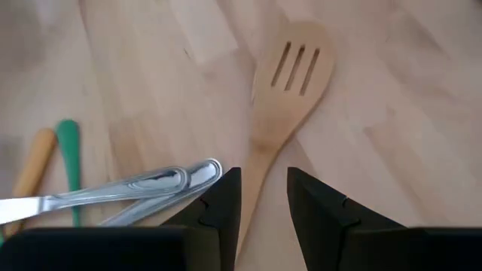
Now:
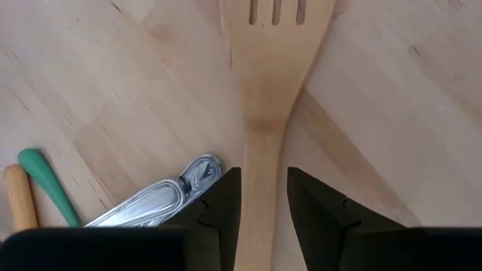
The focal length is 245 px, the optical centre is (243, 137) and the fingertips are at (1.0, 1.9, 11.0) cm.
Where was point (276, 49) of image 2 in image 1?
[282, 104]
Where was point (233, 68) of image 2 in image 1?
[252, 107]
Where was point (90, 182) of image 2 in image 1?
[106, 159]
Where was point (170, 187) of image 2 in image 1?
[177, 172]
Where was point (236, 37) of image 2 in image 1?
[260, 90]
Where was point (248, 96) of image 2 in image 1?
[257, 127]
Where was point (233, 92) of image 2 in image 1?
[245, 122]
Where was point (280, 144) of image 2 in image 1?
[269, 163]
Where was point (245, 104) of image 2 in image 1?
[253, 131]
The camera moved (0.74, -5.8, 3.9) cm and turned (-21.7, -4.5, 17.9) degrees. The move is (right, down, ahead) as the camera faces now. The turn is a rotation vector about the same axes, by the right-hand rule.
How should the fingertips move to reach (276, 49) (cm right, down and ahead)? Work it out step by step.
Match in image 1: (282, 104)
Lens distortion: small
Without the rotation = (282, 104) rotated by (21.7, 4.5, -17.9) degrees = (279, -17)
Disparity in y = -17 - 49 = -66 px
Pixels from centre = -17 - 137 = -154 px
Depth = (focal length × move down - pixels from centre × move ahead) / disparity = (245 × (-5.8) - (-154) × 3.9) / (-66) = (-1421 - (-600.6)) / (-66) = -820.4 / (-66) = 12.4 cm
Right of the camera = (x - centre x) × depth / focal length = (276 - 243) × 12.4 / 245 = 1.7 cm
Down from the camera = (y - centre y) × depth / focal length = (49 - 137) × 12.4 / 245 = -4.5 cm
From the fingertips = (right, down, depth) - fingertips = (1.7, -4.5, 12.4) - (1.0, 1.9, 11.0) = (0.7, -6.4, 1.4) cm
Is that point where the fingertips would close? no
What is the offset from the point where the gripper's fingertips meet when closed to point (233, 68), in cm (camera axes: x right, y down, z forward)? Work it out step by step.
Match in image 1: (252, 107)
Lens distortion: small
Without the rotation = (252, 107) rotated by (21.7, 4.5, -17.9) degrees = (247, -1)
Disparity in y = -1 - 68 = -69 px
Pixels from centre = -1 - 137 = -138 px
Depth = (focal length × move down - pixels from centre × move ahead) / disparity = (245 × (-5.8) - (-138) × 3.9) / (-69) = (-1421 - (-538.2)) / (-69) = -882.8 / (-69) = 12.8 cm
Right of the camera = (x - centre x) × depth / focal length = (233 - 243) × 12.8 / 245 = -0.5 cm
Down from the camera = (y - centre y) × depth / focal length = (68 - 137) × 12.8 / 245 = -3.6 cm
From the fingertips = (right, down, depth) - fingertips = (-0.5, -3.6, 12.8) - (1.0, 1.9, 11.0) = (-1.5, -5.5, 1.8) cm
Is that point where the fingertips would close? no
